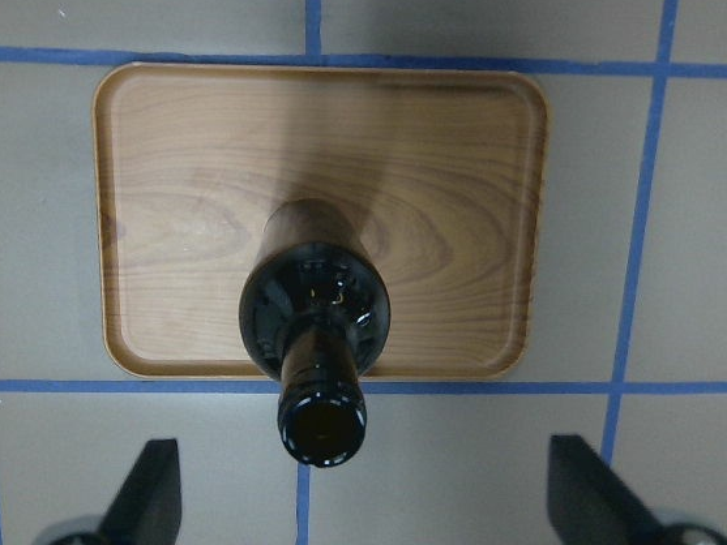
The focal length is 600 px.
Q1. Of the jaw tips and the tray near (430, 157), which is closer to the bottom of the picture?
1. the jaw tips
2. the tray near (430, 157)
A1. 1.

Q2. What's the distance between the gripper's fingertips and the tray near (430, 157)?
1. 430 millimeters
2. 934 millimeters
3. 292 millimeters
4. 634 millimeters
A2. 3.

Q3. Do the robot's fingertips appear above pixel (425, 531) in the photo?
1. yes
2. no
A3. 1.

